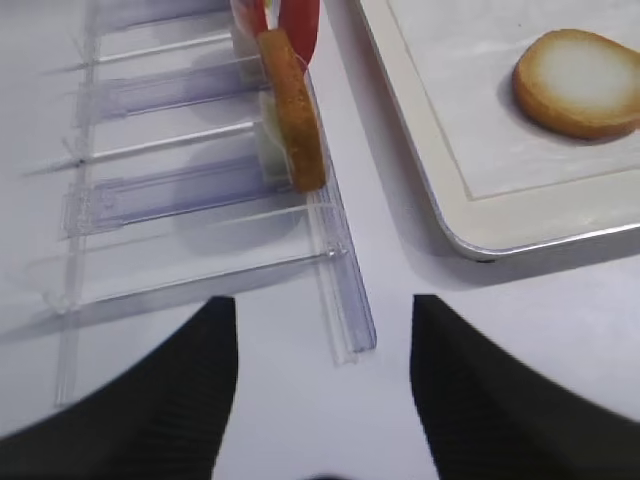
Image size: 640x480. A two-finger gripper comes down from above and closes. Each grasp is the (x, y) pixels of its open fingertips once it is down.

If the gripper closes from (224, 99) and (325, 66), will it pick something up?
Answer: Yes

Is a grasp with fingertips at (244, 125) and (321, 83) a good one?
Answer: Yes

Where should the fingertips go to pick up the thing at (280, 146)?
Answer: [[243, 116], [322, 94]]

